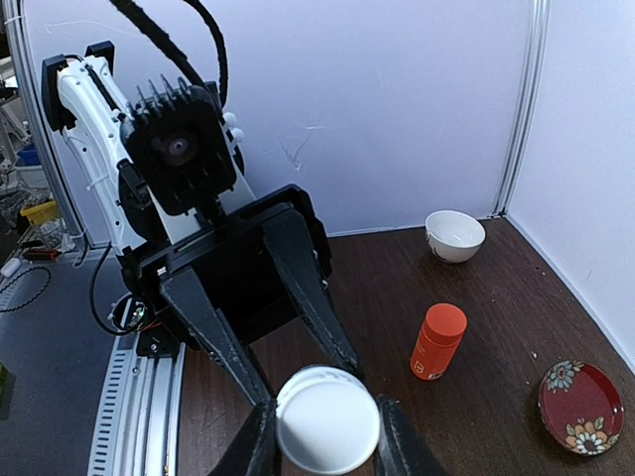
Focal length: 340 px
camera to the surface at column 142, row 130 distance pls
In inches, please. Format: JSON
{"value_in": 3.8}
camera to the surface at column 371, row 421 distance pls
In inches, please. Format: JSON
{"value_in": 3.1}
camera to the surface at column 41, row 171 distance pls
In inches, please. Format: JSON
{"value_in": 25.7}
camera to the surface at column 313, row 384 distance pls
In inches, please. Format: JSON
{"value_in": 3.2}
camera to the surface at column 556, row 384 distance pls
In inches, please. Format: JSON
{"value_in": 14.8}
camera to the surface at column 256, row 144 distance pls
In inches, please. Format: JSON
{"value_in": 24.1}
